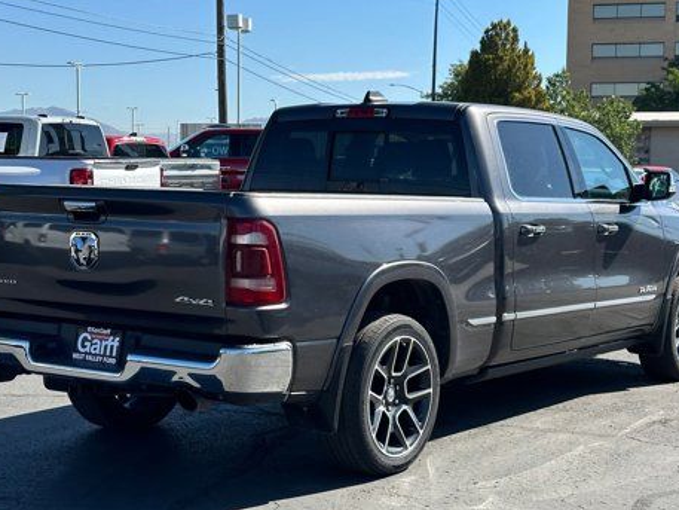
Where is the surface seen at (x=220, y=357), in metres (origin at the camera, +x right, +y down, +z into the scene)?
(-0.53, 0.46, 4.91)

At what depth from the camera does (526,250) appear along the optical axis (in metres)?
6.54

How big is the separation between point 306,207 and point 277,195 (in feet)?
0.51

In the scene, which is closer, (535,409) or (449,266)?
(449,266)

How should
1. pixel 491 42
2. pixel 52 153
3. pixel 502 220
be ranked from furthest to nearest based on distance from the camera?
pixel 491 42 > pixel 52 153 > pixel 502 220

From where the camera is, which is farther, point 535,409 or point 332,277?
point 535,409

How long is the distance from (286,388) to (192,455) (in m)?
1.41

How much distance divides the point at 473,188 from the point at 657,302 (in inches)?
92.7

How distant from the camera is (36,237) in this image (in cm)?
555

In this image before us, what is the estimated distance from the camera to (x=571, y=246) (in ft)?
22.8

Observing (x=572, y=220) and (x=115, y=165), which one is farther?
(x=115, y=165)

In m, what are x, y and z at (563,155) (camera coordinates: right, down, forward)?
(1.47, -0.65, 7.24)

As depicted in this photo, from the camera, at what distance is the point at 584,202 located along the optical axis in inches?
282

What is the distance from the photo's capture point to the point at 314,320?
17.0 ft

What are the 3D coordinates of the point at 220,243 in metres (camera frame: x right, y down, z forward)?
(-0.53, -0.05, 4.94)

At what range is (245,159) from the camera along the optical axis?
20.2 m

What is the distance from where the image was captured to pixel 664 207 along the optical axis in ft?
27.0

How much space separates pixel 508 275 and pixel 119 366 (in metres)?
2.37

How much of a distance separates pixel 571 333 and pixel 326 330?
7.86 ft

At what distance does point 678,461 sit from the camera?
20.2 feet

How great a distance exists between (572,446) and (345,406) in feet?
5.69

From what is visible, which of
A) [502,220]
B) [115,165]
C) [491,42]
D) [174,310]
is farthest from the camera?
[491,42]

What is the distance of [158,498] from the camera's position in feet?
17.9
